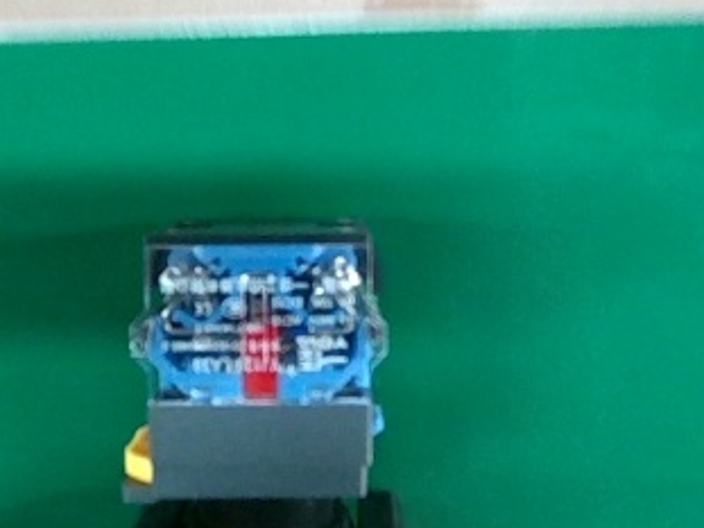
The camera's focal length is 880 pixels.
### Measure how far the spot at pixel [182, 116] and the spot at pixel [288, 116] are from each other. (Unit: m)
0.018m

### If I drew a straight line from the spot at pixel [130, 288] to the spot at pixel [222, 184], how long would it be in m?
0.025m

### How much distance lies between the spot at pixel [284, 171] and the spot at pixel [26, 433], point to point in m?
0.068m

### what depth is the spot at pixel [222, 184] at
(Unit: m)
0.153m

### Camera-to-spot at pixel [26, 433] range in m?
0.162m

### What's the distance to the spot at pixel [641, 46] from the camera position in m?
0.150m

### Work out how far the spot at pixel [284, 171] is from the camera's viewpoint. (Unit: m)
0.153m

### Estimate the camera's range to the spot at pixel [130, 288]. (Unit: m)
0.156m

